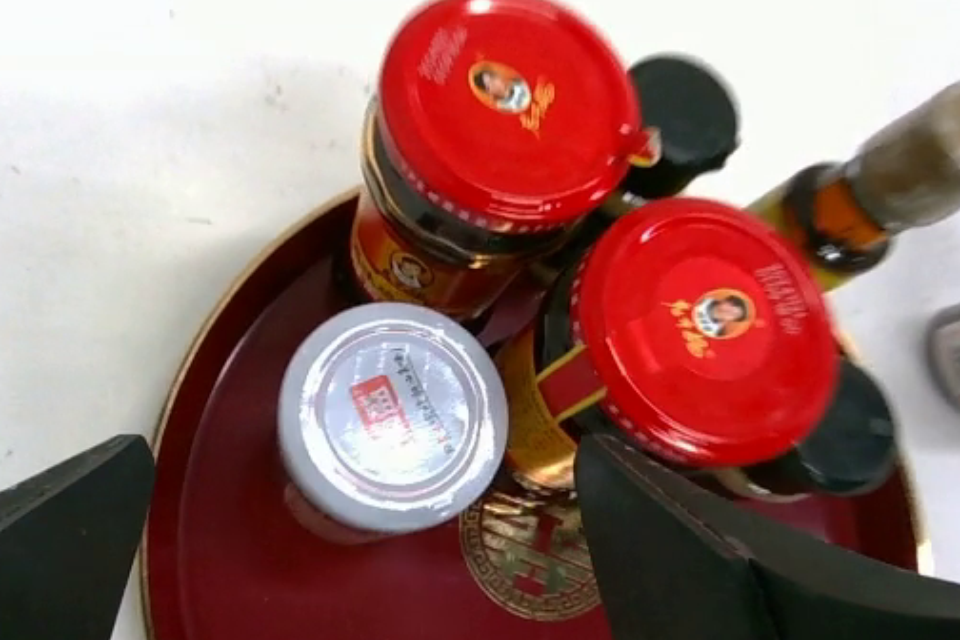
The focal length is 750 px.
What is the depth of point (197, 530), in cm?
27.0
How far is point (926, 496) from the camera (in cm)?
33.0
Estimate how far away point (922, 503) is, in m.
0.329
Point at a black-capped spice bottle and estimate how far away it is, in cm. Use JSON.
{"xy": [934, 160], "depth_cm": 18.2}
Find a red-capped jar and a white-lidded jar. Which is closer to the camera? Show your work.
Red-capped jar: pixel (684, 340), depth: about 17.1 cm
White-lidded jar: pixel (391, 393), depth: about 19.7 cm
Compare the depths: 17.1 < 19.7
Answer: red-capped jar
